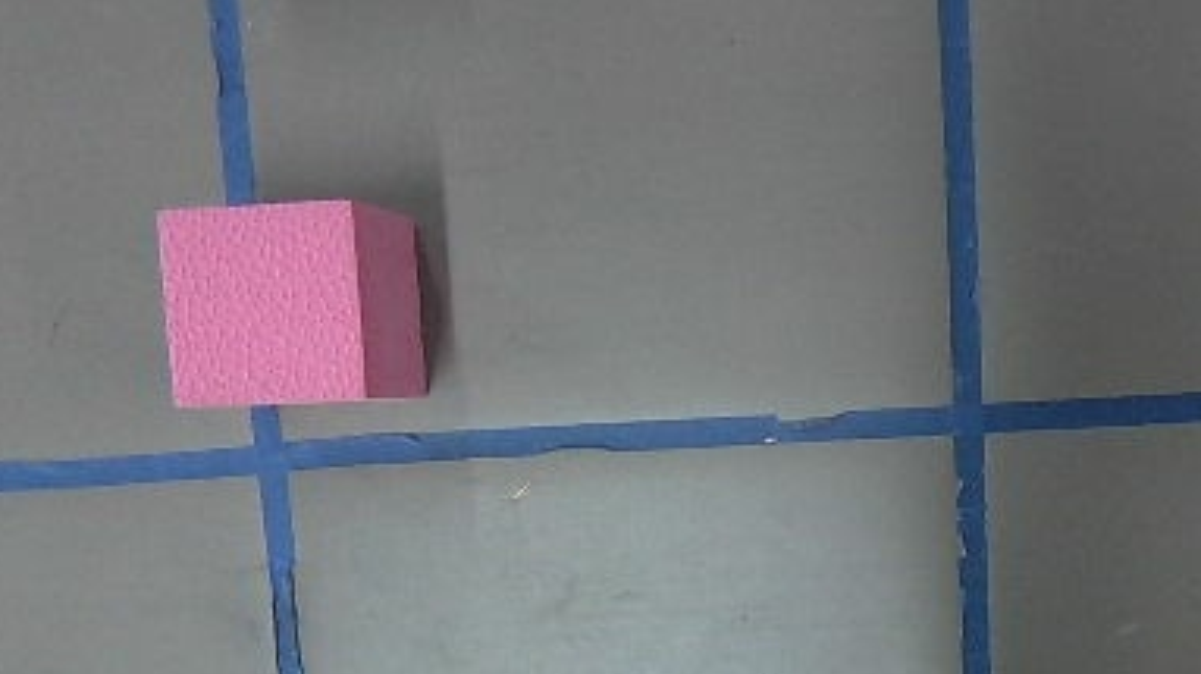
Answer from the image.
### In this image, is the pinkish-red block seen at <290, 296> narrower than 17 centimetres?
yep

